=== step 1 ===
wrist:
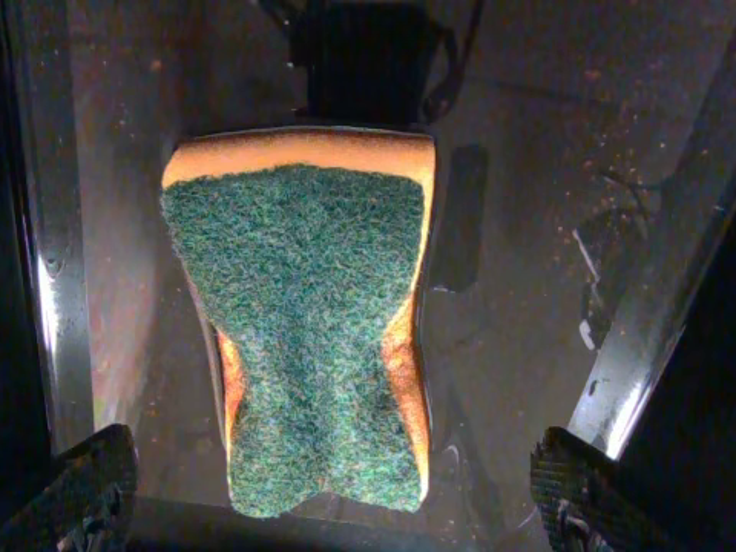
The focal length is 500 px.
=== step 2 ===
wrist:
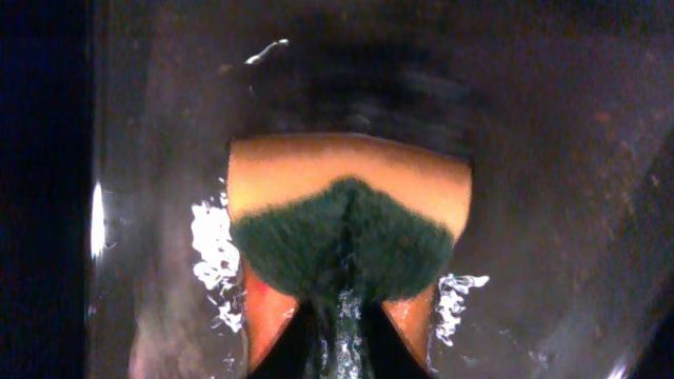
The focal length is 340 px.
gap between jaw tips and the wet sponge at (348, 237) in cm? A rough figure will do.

It measures 3 centimetres.

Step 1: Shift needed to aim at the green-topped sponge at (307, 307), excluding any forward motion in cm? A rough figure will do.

Move 0 centimetres left and 2 centimetres up.

